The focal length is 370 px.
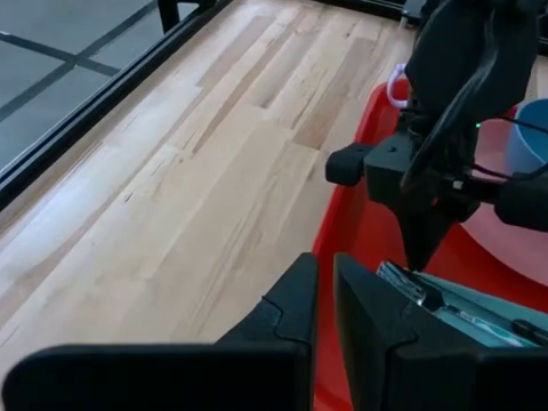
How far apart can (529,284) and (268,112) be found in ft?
1.215

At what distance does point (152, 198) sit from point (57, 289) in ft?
0.416

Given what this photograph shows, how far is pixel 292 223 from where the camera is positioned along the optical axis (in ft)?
1.311

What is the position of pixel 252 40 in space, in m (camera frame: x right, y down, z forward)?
(-0.034, -0.276, 0.623)

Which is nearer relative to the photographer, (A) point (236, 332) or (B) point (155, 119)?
(A) point (236, 332)

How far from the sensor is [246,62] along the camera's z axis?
1.916ft

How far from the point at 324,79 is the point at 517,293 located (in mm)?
388

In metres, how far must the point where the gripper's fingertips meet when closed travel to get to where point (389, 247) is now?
0.293

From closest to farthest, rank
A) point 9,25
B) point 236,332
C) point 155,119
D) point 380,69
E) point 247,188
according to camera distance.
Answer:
point 236,332 < point 247,188 < point 155,119 < point 380,69 < point 9,25

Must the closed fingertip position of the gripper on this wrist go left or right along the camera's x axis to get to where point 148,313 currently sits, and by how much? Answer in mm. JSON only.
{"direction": "left", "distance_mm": 129}

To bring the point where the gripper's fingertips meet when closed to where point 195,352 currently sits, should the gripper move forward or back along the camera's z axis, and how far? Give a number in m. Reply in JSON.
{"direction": "back", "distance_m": 0.073}

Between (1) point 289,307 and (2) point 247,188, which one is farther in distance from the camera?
(2) point 247,188

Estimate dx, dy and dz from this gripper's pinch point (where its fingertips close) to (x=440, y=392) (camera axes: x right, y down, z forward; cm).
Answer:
(0.6, 0.5, -6.0)

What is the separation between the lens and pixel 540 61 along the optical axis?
642 millimetres

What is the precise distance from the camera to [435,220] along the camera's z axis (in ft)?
0.998

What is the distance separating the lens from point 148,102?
518mm

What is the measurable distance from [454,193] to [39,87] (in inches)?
86.77

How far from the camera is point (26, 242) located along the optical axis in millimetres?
381

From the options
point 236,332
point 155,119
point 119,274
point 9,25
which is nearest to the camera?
point 236,332

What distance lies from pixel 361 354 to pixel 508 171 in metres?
0.445

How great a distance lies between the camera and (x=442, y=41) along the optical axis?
0.646ft

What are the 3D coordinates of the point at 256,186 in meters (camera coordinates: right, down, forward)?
(-0.020, -0.022, 0.430)

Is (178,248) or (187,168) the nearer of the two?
(178,248)

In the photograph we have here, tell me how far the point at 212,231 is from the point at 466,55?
28.1 cm

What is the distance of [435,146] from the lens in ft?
0.744

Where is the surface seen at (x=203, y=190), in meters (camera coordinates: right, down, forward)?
(-0.079, -0.017, 0.426)

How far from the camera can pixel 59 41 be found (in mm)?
2192
